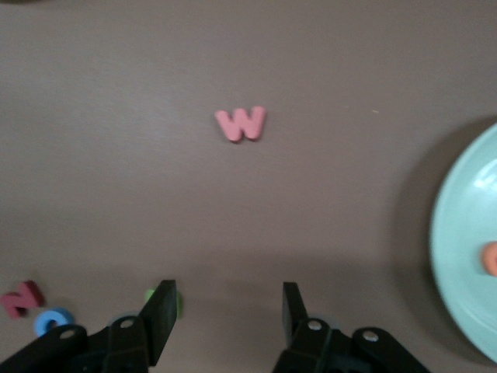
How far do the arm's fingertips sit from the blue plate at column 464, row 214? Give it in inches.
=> About 7.3in straight-line.
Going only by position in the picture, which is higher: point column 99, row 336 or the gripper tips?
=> In the picture, the gripper tips appear higher than point column 99, row 336.
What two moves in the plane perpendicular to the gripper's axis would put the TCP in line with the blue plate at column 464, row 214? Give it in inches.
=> Move 6.7in right and 1.3in up.
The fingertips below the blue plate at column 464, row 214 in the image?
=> Yes.
